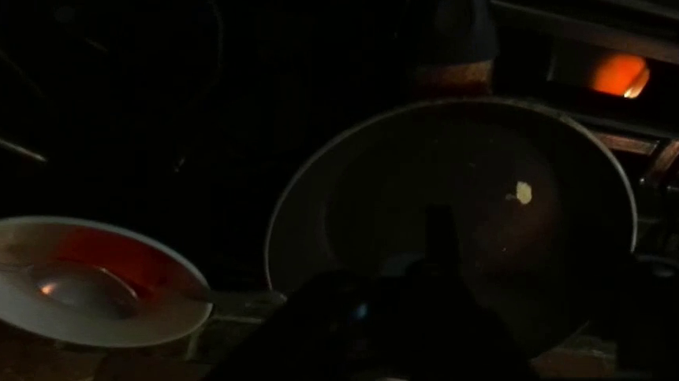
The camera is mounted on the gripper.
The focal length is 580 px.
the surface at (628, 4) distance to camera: 25.5 cm.
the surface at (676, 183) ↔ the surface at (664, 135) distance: 6.0 cm.
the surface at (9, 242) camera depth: 28.3 cm.
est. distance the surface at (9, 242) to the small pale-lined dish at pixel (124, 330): 7.9 cm.
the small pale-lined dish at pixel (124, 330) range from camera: 33.1 cm.
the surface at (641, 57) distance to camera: 29.9 cm.
